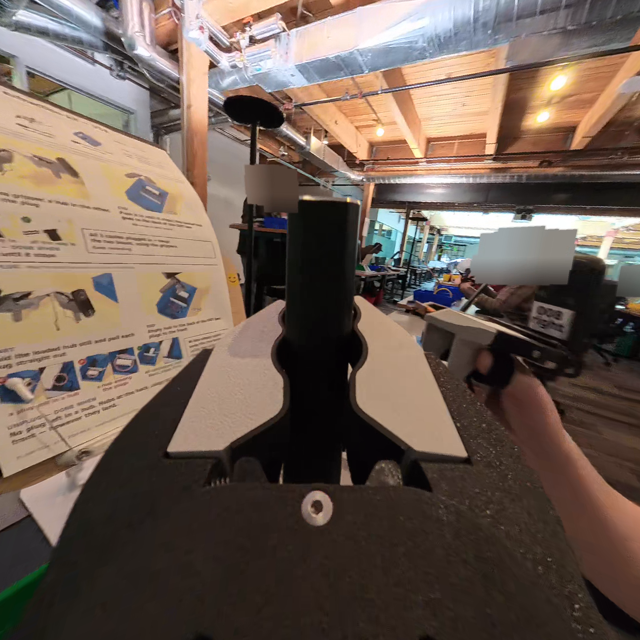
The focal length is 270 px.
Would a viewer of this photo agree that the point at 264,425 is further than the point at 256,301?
No

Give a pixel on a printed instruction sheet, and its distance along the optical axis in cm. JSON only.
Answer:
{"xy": [97, 277], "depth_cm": 30.6}

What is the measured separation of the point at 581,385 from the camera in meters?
2.84

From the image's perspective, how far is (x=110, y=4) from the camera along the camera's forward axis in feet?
8.02

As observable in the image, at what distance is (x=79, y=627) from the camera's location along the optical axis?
0.04 m

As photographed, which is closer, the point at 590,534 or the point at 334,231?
the point at 334,231

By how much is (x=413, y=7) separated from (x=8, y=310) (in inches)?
110.77

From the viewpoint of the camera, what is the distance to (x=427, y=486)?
0.188 ft

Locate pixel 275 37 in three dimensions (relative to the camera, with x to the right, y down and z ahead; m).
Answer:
(-0.395, -2.528, 2.400)

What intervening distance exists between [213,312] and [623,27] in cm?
296.2

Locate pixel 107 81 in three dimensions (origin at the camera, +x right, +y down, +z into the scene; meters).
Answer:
(-2.332, -2.621, 2.951)

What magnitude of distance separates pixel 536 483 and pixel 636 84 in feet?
15.74

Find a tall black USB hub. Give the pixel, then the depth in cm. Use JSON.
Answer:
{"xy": [320, 277], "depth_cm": 8.7}

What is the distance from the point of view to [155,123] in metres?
3.61

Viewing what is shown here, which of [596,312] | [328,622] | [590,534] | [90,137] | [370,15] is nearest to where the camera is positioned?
[328,622]

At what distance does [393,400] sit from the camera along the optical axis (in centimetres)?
7.5

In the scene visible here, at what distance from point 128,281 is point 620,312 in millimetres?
5465

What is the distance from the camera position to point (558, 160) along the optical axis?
182.89 inches

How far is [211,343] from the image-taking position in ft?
1.38
